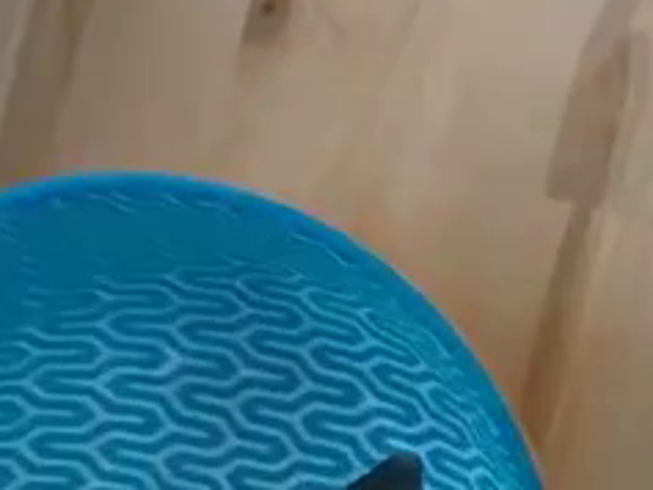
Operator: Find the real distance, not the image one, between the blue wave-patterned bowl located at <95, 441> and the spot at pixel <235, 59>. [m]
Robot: ~0.081m
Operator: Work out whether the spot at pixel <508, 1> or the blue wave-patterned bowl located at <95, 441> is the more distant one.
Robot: the spot at pixel <508, 1>
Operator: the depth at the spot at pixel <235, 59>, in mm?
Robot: ~189mm
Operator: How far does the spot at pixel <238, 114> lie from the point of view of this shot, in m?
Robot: ~0.188m
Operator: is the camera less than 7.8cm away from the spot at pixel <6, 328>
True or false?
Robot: false
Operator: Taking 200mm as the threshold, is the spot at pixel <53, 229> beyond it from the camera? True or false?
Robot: false
